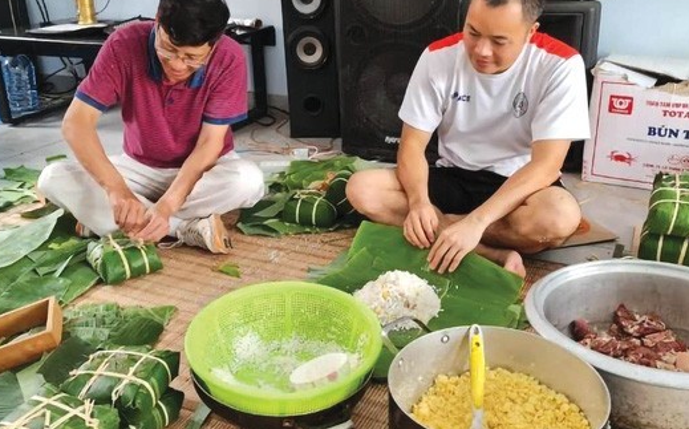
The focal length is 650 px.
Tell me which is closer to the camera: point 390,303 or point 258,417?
point 258,417

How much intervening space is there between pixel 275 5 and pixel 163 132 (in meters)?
1.66

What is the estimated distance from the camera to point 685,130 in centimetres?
218

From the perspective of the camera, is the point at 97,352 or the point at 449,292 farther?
the point at 449,292

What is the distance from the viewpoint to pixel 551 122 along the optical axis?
1.54 m

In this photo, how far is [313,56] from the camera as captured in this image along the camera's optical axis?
288 centimetres

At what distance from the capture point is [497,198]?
1.52m

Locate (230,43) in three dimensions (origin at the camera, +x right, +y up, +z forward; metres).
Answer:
(-0.32, 0.48, 1.84)

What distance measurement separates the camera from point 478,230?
4.86ft

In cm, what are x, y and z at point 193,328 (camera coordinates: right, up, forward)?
(-26, -19, 113)

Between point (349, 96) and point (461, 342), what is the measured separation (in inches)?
66.9

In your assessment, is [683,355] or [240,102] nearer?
[683,355]

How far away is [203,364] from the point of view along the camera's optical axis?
109 cm

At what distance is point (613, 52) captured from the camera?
2.59m

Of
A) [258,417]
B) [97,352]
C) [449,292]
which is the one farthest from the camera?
[449,292]

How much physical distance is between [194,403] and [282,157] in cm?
166

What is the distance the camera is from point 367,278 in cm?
151

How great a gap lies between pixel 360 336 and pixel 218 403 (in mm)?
271

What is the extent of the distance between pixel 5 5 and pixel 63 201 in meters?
2.38

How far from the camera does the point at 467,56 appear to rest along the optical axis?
1.60 m

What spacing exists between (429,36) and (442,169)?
808 mm

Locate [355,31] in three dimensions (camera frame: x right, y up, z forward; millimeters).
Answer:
(42, 712, 2509)

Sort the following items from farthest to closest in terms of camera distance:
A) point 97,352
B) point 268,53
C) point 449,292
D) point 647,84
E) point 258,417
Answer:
point 268,53, point 647,84, point 449,292, point 97,352, point 258,417
